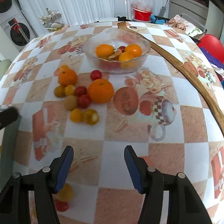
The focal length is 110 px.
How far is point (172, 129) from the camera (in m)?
0.139
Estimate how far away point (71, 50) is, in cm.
25.3
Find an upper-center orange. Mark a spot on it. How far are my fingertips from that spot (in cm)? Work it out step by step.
Where the fingertips would meet: pixel (99, 150), depth ≈ 12.9 cm
Upper-center orange: pixel (100, 91), depth ≈ 14.9 cm
Forward = object depth - fingertip depth = 14.9 - 12.9 = 2.0 cm
Right of the fingertips ≈ 0.2 cm
Down from the fingertips ≈ -7.7 cm
Distance = √(forward² + right² + down²) = √(2.0² + 0.2² + (-7.7)²) = 8.0 cm
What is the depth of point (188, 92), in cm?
15.3
